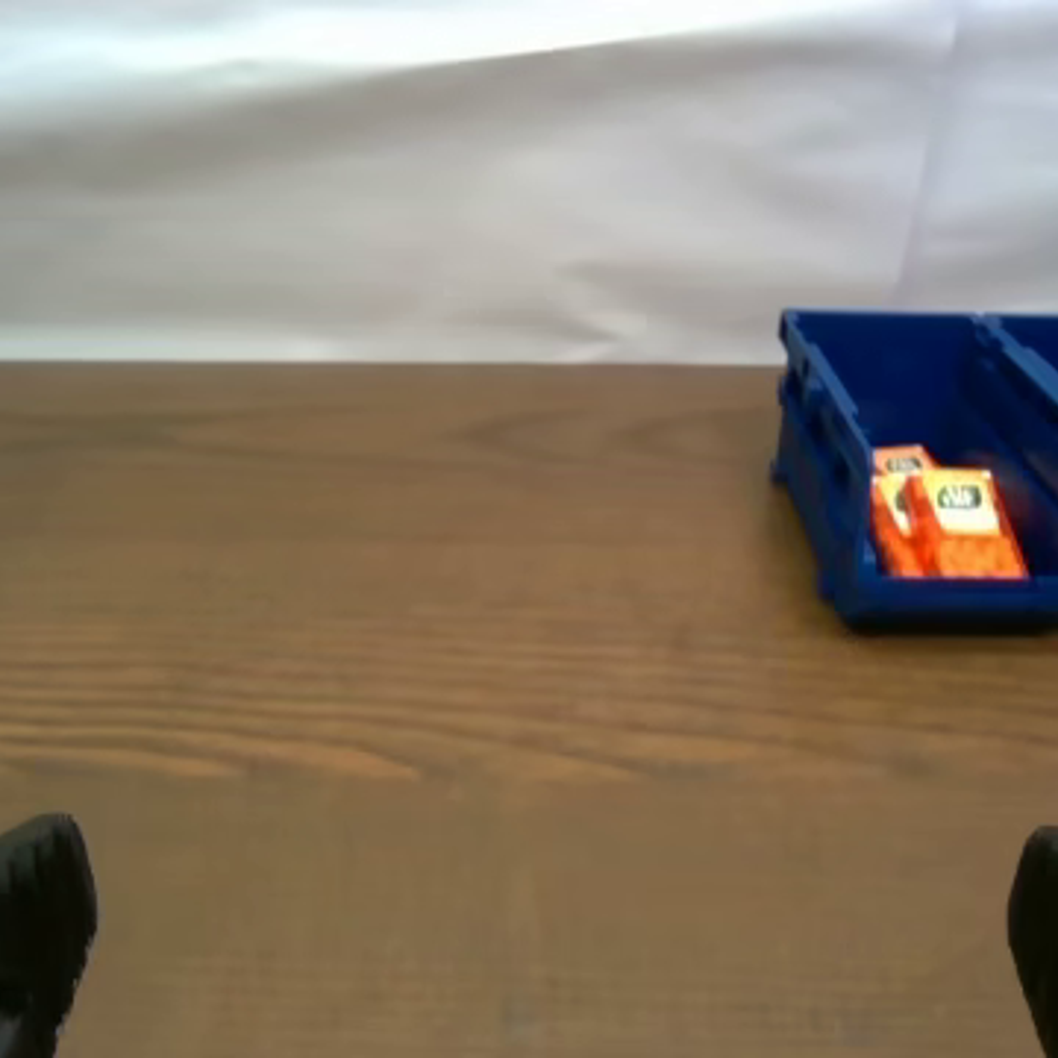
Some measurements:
If the gripper is at the image centre, which way, right or left, must it move in the image to get away from the orange box near 959,524?
left
Is the horizontal gap from the orange box near 959,524 to the left edge bigger than half the image width?
yes
